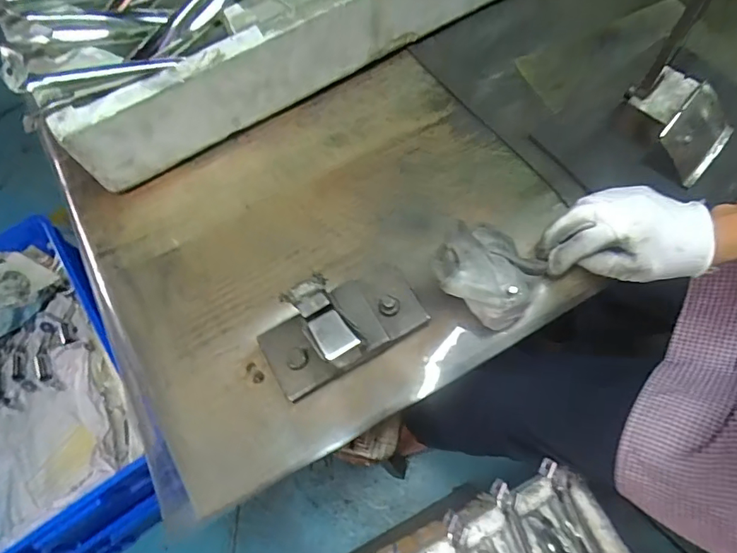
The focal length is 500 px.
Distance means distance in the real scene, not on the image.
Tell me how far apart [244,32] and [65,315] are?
73.7 cm

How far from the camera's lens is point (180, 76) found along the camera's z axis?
0.439 m

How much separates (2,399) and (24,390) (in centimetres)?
3.9

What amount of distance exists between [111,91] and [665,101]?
494 mm

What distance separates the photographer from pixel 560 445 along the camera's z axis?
21.60 inches

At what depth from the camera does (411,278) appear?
0.432 meters

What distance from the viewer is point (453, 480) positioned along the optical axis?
1.115 metres

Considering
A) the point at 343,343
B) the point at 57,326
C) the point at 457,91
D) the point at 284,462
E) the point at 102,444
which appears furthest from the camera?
the point at 57,326

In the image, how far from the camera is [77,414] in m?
0.875

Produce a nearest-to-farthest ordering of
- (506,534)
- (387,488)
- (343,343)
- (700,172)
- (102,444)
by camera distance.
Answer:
(343,343)
(700,172)
(506,534)
(102,444)
(387,488)

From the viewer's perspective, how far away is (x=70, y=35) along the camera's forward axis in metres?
0.457

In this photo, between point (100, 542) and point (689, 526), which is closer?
point (689, 526)

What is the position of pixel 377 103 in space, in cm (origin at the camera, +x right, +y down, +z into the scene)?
(1.0, -18.6, 53.3)

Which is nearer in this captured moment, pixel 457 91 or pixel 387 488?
pixel 457 91

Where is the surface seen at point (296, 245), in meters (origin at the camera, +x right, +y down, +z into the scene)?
(-0.066, -0.028, 0.466)

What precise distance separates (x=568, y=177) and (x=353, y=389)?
0.941ft

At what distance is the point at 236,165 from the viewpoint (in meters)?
0.509

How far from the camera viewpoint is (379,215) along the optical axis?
0.471 m

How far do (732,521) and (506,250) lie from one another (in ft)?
1.104

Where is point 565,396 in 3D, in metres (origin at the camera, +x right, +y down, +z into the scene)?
(0.218, 0.133, 0.537)

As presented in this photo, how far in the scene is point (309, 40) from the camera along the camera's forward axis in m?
0.470

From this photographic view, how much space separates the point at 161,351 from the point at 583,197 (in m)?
0.392

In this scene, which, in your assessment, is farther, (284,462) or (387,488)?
(387,488)
